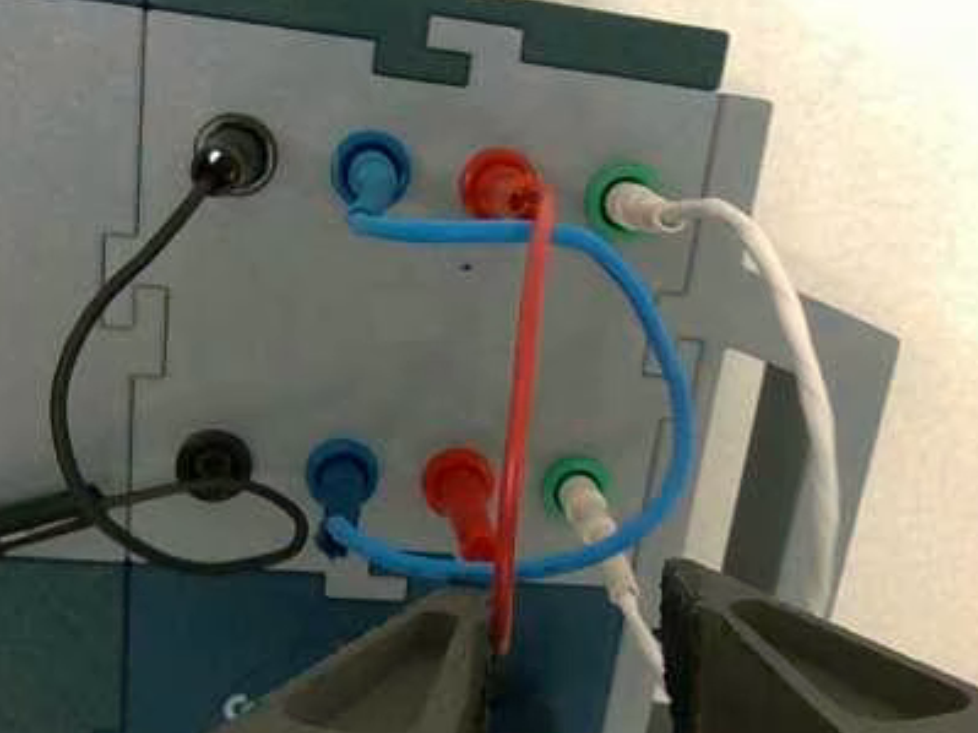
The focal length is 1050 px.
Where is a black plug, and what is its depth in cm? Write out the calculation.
Location: (231, 148)
Opposite edges: (194, 154), (275, 154)
Span in pixels = 275 − 194 = 81 px
Real span ≈ 1.3 cm
Depth = focal length × real span / span in pixels = 1050 × 1.3 / 81 = 16.9 cm
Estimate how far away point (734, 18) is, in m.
0.270
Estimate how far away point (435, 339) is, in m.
0.194
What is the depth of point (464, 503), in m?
0.202
